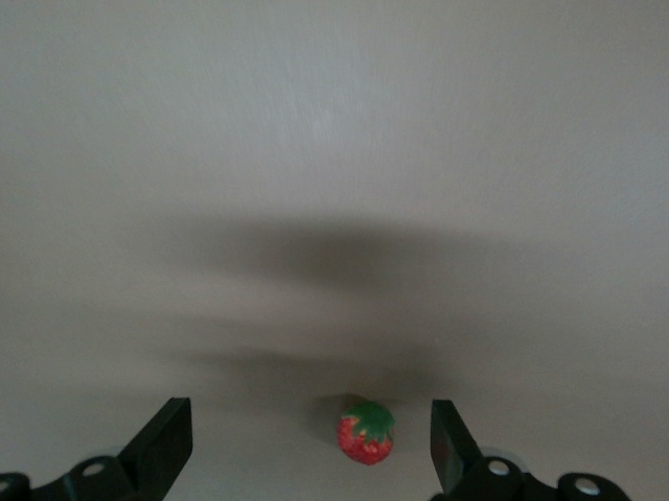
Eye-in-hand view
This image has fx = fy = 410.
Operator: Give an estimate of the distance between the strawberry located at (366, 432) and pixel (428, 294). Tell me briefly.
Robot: That's roughly 8.0 centimeters.
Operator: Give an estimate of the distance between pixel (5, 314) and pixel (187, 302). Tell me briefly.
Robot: That's roughly 10.1 centimeters.
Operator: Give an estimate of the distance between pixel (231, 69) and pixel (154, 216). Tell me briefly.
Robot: That's roughly 8.5 centimeters.
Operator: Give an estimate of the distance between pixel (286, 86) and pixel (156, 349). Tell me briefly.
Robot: That's roughly 15.9 centimeters.
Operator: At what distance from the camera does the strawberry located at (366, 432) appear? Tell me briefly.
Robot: Its depth is about 21.1 centimeters.
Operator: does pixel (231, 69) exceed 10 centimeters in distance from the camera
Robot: yes
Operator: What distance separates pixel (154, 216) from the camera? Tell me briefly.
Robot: 21.2 centimeters.
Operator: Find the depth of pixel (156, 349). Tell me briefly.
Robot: Maybe 22.6 centimeters.
